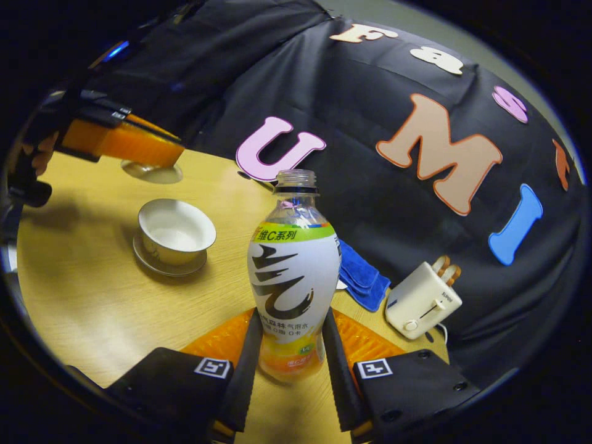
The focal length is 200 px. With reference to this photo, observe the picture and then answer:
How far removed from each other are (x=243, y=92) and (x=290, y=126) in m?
0.295

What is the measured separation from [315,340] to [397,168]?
61.7cm

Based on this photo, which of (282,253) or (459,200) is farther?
(459,200)

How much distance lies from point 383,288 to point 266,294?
0.513 metres

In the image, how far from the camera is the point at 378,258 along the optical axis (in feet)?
1.999

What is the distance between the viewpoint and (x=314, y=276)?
0.095m

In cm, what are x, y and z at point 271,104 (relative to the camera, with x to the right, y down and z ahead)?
(-9.6, -53.0, 65.1)

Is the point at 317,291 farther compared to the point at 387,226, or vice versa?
the point at 387,226

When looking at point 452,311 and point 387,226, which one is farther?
point 387,226

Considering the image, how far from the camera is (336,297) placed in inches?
14.82

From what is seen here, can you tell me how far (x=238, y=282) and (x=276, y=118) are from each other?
70.7 cm

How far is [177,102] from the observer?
2.105 feet

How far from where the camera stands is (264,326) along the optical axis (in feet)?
0.363

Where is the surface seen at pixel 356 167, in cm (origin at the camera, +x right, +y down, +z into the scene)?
(20.3, -21.0, 62.4)

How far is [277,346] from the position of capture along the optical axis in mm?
108

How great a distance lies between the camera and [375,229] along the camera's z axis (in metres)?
0.620

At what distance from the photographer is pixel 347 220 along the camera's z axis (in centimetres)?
66.9

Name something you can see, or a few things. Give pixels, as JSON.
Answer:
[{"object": "uncapped water bottle", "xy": [293, 271]}, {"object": "open white teacup", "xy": [176, 229]}]
